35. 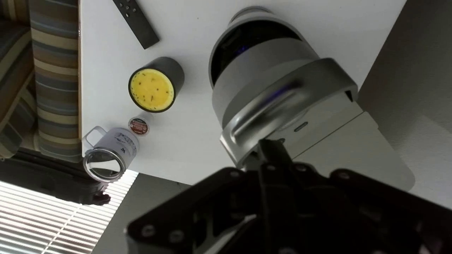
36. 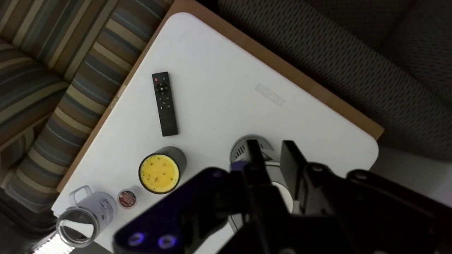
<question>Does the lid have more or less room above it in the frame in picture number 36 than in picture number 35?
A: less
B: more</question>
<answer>B: more</answer>
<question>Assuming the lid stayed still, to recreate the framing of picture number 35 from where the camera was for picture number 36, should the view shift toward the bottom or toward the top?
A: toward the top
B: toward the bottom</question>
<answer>B: toward the bottom</answer>
